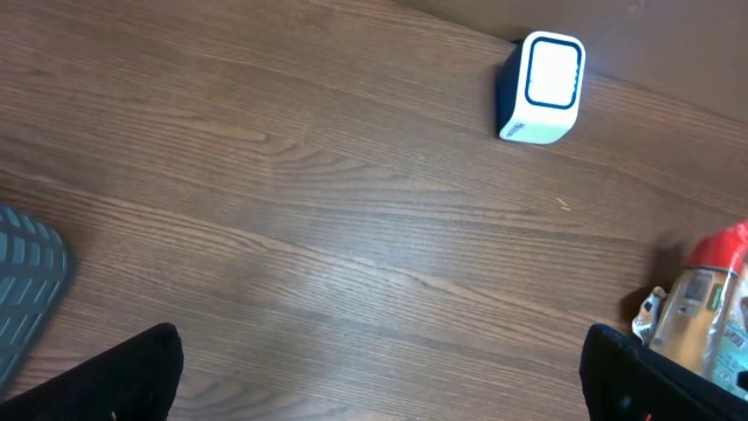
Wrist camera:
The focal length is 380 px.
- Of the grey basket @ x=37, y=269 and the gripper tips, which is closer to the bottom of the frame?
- The gripper tips.
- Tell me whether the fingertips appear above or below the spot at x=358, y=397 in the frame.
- Above.
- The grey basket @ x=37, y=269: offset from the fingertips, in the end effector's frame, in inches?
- Left by 11.7 inches, then down by 4.7 inches, then forward by 8.0 inches.
